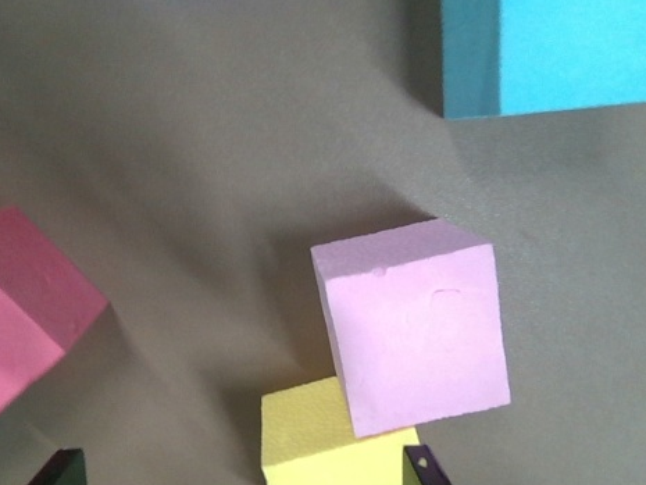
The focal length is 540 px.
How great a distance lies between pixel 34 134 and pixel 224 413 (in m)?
0.152

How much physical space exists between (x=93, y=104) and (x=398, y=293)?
14.6 cm

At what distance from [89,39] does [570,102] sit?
0.182m

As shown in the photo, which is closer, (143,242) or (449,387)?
(449,387)

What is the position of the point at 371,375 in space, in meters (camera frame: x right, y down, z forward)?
(0.017, 0.048, 0.194)

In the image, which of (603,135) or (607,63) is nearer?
(607,63)

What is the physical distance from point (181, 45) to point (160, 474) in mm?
200

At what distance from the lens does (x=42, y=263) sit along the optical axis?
21.0cm

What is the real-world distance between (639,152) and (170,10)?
21.2 centimetres

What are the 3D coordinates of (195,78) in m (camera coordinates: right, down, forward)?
(-0.053, -0.068, 0.222)

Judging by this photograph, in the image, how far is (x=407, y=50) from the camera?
0.753 feet

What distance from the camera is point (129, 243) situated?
232 millimetres

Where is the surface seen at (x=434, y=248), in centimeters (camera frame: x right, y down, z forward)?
(4.0, 0.2, 19.9)

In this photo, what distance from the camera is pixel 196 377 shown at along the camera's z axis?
0.812ft

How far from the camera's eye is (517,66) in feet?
0.584

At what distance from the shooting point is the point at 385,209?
24.2cm

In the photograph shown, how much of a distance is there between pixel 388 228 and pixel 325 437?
94 millimetres

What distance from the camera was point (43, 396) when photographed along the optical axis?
0.791 ft

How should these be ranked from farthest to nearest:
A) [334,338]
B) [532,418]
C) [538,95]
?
[532,418] → [334,338] → [538,95]

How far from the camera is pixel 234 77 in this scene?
0.224m

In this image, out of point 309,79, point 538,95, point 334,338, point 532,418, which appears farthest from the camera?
point 532,418

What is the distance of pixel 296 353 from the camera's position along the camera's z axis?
25.1 cm

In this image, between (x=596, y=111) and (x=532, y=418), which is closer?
(x=596, y=111)
